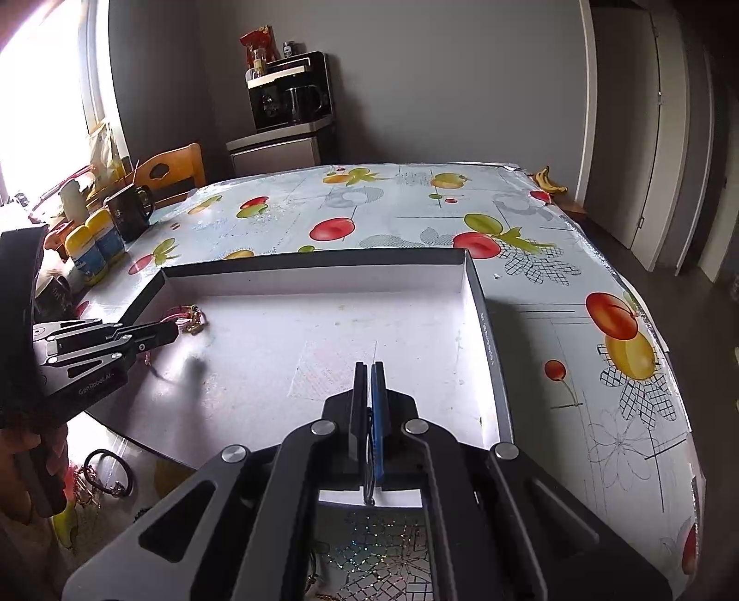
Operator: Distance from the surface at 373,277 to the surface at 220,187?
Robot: Close to 56.4 cm.
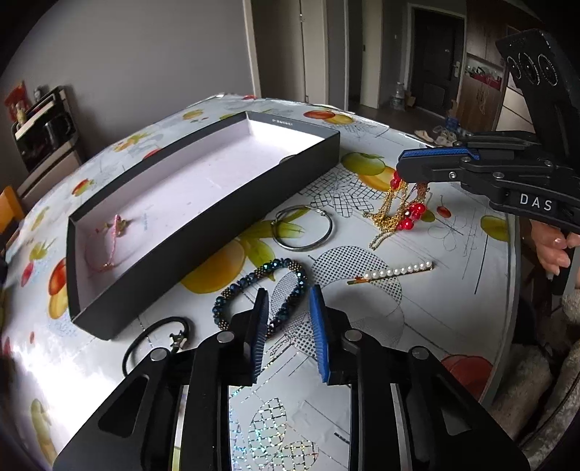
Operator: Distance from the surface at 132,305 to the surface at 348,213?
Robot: Close to 18.9 cm.
